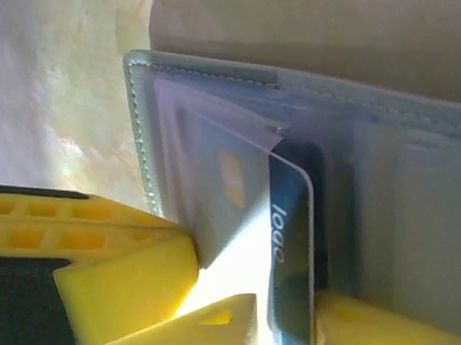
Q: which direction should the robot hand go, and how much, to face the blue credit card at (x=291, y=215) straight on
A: Adjust 0.1 cm to the right and 2.0 cm up.
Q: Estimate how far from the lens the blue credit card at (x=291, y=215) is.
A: Approximately 8.9 cm.
